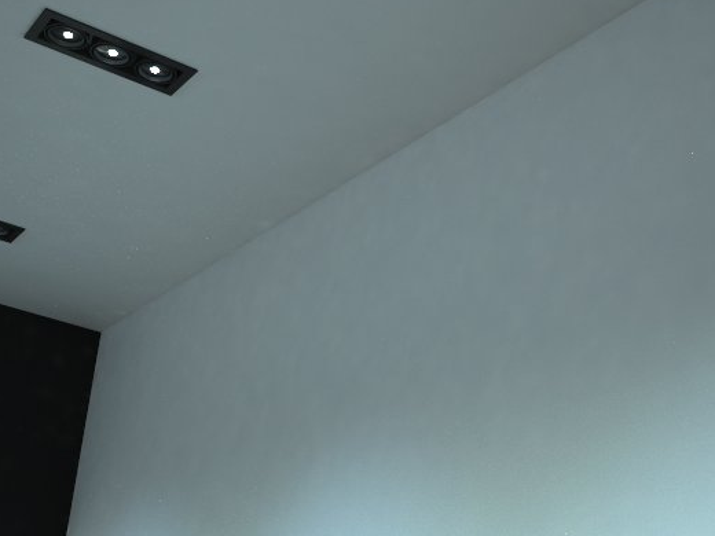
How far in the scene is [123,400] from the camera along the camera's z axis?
7.46m

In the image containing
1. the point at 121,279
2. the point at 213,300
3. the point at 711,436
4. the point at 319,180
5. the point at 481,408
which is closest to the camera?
the point at 711,436

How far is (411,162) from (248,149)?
77cm

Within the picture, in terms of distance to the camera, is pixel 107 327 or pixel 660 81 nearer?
pixel 660 81

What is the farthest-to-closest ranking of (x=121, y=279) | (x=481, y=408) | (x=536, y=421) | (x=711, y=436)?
1. (x=121, y=279)
2. (x=481, y=408)
3. (x=536, y=421)
4. (x=711, y=436)

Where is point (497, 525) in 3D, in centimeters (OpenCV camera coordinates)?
(47, 88, 410)

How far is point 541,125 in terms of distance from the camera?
4589mm

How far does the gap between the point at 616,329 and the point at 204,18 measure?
1.94 meters

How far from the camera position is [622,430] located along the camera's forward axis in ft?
12.3

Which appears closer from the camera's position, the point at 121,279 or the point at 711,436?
the point at 711,436

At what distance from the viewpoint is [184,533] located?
20.2 ft

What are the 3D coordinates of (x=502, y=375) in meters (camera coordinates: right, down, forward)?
(0.51, 0.38, 4.33)

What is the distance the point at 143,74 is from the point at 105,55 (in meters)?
0.18

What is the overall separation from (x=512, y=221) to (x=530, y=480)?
1022 mm

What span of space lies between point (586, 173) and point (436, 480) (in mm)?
1229

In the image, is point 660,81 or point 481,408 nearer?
point 660,81

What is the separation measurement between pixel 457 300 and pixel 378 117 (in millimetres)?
942

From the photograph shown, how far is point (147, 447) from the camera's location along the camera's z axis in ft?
22.7

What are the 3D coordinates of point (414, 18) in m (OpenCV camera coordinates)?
(0.20, -0.90, 4.52)

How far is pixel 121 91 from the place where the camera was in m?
5.19

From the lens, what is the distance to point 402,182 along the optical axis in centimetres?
534

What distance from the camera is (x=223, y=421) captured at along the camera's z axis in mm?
6159

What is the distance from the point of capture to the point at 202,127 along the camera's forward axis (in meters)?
5.41
